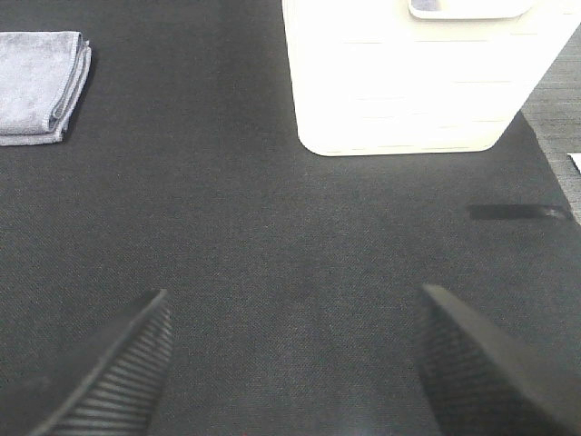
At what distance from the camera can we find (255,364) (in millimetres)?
338

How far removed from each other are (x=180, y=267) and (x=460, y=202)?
26.8 centimetres

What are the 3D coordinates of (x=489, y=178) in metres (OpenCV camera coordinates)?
(0.200, -0.024, 0.459)

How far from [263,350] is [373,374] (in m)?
0.08

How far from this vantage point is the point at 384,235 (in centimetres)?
41.2

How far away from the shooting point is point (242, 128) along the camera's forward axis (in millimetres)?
490

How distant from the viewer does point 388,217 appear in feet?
1.40

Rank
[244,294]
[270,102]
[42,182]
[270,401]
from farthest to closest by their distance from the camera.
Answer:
[270,102], [42,182], [244,294], [270,401]

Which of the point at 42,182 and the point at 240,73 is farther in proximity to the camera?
the point at 240,73

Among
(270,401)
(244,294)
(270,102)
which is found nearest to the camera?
(270,401)

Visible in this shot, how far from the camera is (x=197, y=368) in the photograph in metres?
0.34

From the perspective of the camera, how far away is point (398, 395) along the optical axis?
32.9 cm

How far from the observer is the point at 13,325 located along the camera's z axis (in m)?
0.35

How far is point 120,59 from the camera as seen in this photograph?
0.55m

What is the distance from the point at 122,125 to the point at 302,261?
24.8 centimetres

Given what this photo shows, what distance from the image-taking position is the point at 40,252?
0.39m

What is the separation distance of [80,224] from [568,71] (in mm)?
1450

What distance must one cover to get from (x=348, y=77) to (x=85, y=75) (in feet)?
1.04

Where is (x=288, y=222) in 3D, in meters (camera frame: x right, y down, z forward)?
(-0.002, 0.018, 0.417)

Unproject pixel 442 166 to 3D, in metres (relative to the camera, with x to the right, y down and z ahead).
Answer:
(0.155, -0.036, 0.466)

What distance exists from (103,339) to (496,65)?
1.230ft
